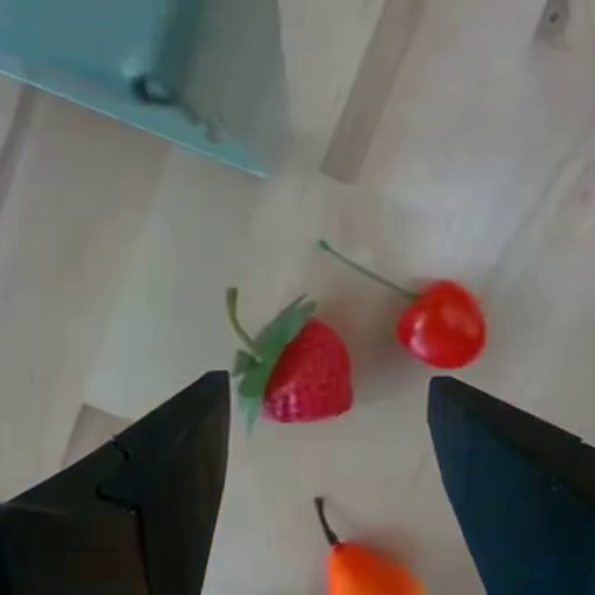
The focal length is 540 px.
(1) Were this image turned on its side clockwise, would the strawberry at column 303, row 371 be shown above or below the cherry at column 440, row 324?
Solution: Above.
(2) Coming at the strawberry at column 303, row 371 from the same side as the cherry at column 440, row 324: is that the right or left in the camera image?
Solution: Right.
